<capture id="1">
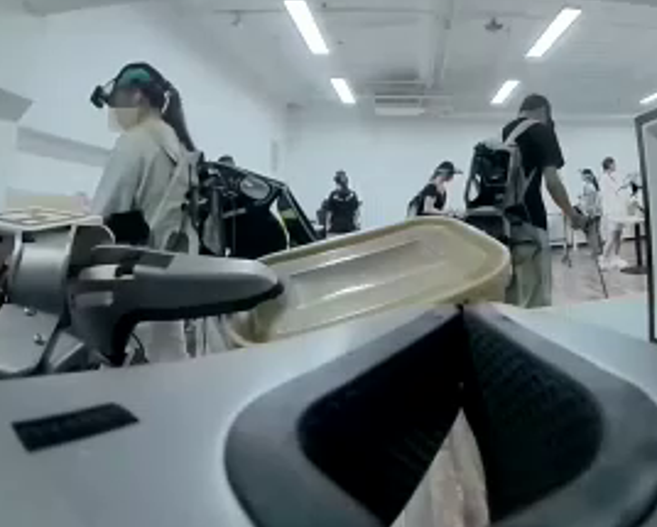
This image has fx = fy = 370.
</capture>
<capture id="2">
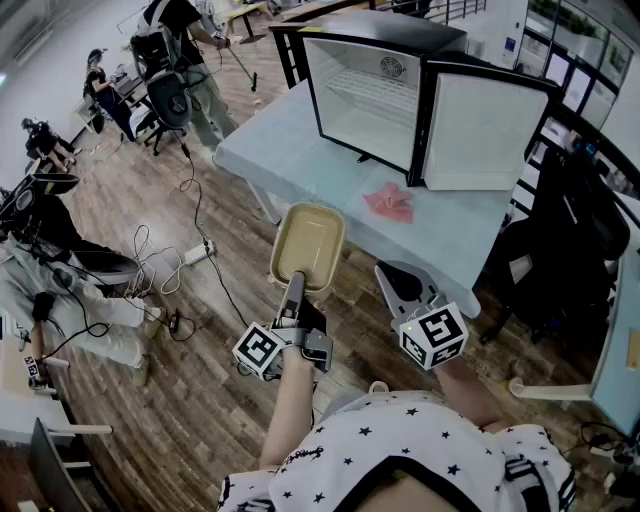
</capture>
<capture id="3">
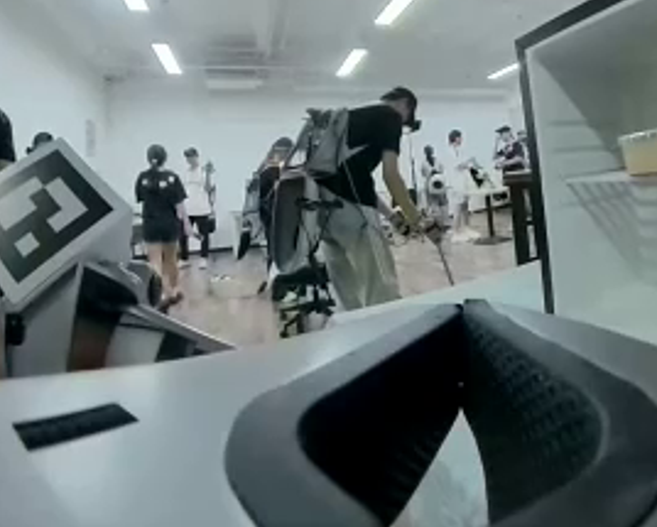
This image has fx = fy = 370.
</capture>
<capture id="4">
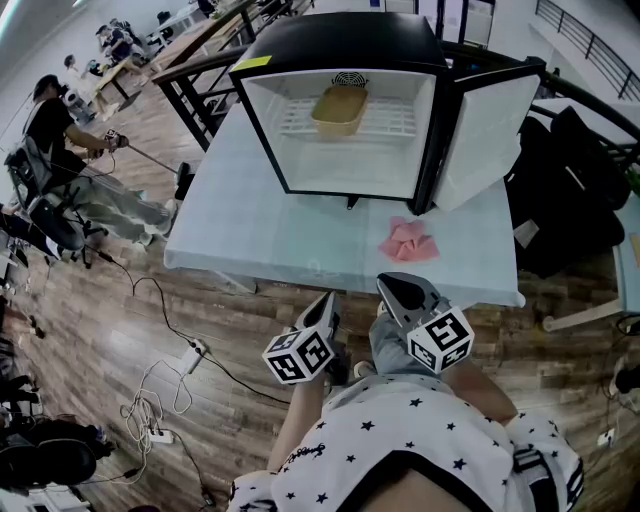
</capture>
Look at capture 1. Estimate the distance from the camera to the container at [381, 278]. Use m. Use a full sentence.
The container at [381, 278] is at a depth of 0.23 m.

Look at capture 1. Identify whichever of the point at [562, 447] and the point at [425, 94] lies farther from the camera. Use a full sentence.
Between the point at [562, 447] and the point at [425, 94], the more distant from the lens is the point at [425, 94].

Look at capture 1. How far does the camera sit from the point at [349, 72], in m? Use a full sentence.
Measured from the camera, the point at [349, 72] is 4.50 m away.

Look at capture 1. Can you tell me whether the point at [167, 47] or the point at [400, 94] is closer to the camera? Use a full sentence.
Of the point at [167, 47] and the point at [400, 94], nearest the camera position is the point at [167, 47].

